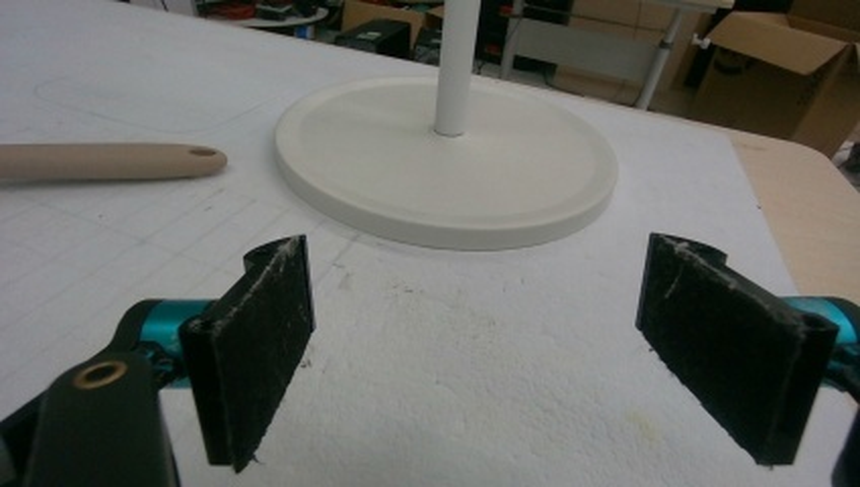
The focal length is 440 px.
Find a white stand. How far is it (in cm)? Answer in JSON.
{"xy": [493, 187], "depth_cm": 22.7}
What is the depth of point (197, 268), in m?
0.18
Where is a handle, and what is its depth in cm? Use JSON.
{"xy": [31, 161], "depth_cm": 20.3}
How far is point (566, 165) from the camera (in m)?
0.26
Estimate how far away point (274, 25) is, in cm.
258.6
